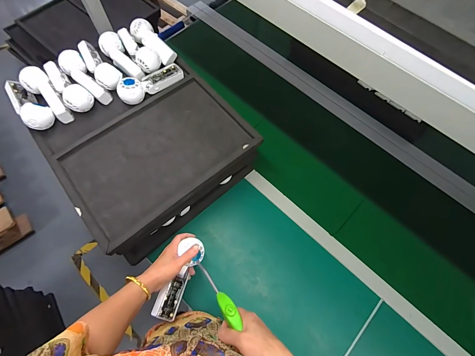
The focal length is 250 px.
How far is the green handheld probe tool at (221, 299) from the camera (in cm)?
44.1
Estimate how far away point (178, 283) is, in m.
0.521
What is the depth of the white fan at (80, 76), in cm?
63.7
